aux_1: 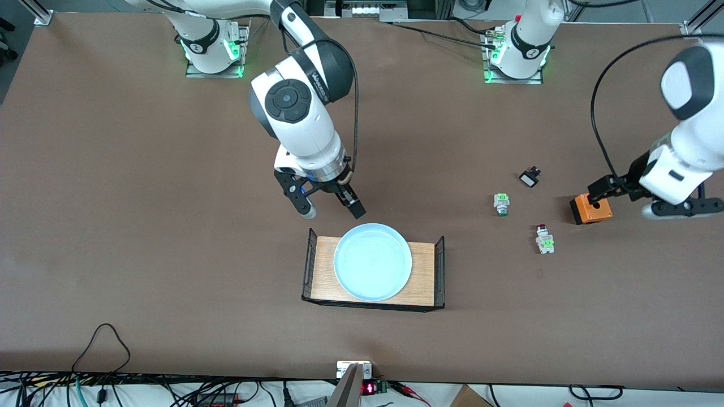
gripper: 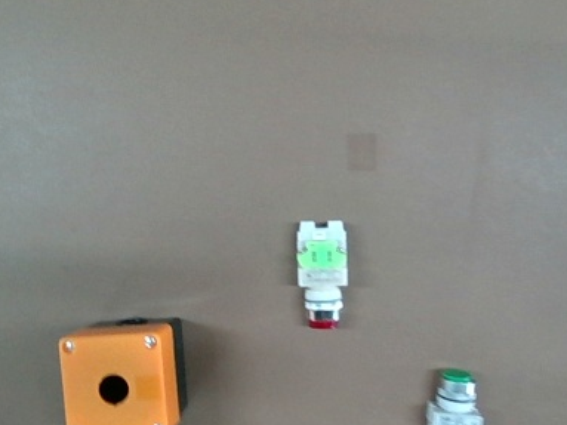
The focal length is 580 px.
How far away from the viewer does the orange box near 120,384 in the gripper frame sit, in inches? The z-distance from the camera to the orange box near 120,384 in the gripper frame is 16.6 in.
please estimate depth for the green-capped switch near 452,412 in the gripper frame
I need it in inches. The depth of the green-capped switch near 452,412 in the gripper frame is 16.8 in.
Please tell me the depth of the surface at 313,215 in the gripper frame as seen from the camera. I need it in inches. The camera depth at the surface at 313,215 in the gripper frame is 17.9 in.
